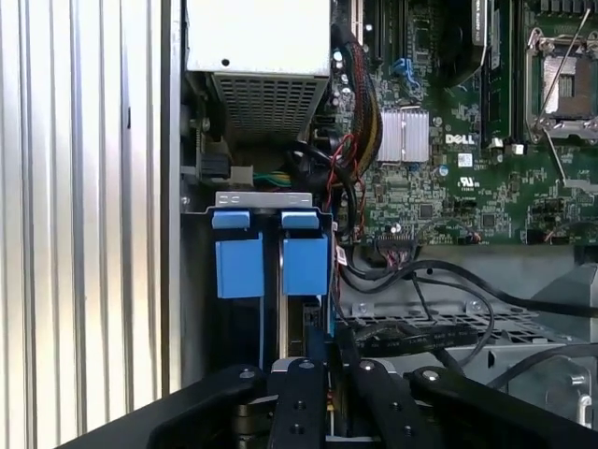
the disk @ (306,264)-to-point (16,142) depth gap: 5 inches
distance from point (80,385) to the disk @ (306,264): 10 inches
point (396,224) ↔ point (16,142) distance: 13 inches
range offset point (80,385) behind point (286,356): 5 inches
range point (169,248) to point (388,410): 4 inches
